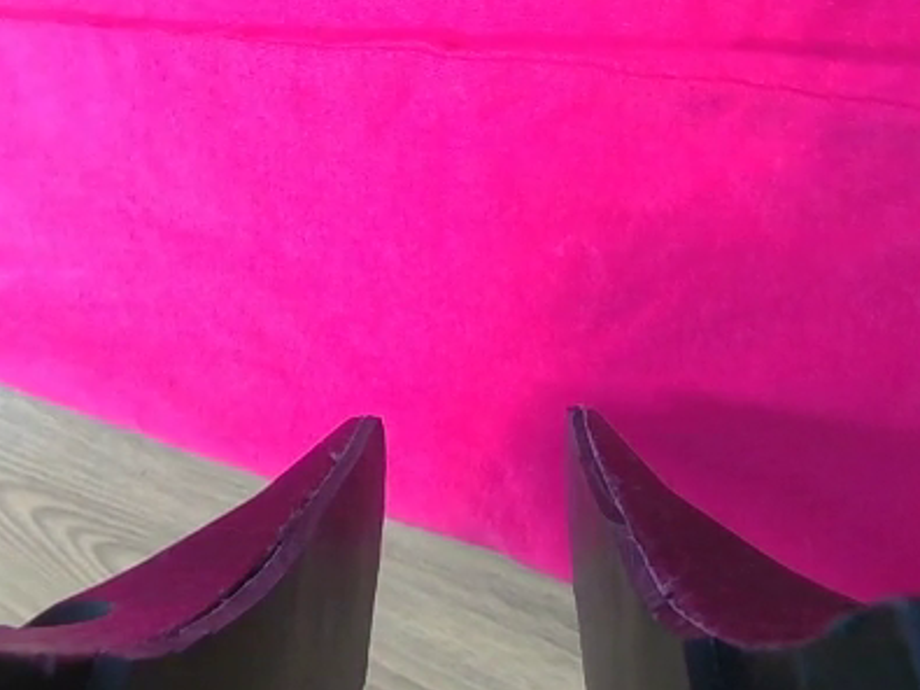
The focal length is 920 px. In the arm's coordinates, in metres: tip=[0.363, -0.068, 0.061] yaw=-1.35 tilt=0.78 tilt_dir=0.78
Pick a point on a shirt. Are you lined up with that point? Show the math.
Shirt: at (522, 50)
Spot straight below the gripper: (545, 380)
Error right in the image ≈ -0.003 m
Error up in the image ≈ 0.060 m
Image right, in the arm's axes = (cos(yaw), sin(yaw)) = (cos(-1.35), sin(-1.35)) = (0.219, -0.976)
Image up, in the arm's axes = (-sin(yaw), cos(yaw)) = (0.976, 0.219)
Move = error right × image right + error up × image up = -0.003 × (0.219, -0.976) + 0.060 × (0.976, 0.219) = (0.058, 0.016) m
New position = tip + move = (0.363, -0.068) + (0.058, 0.016) = (0.421, -0.052) m
Distance to move = √(0.058² + 0.016²) = 0.060 m
Lined up (within 0.02 m)? 0.060 ≥ 0.02, so no
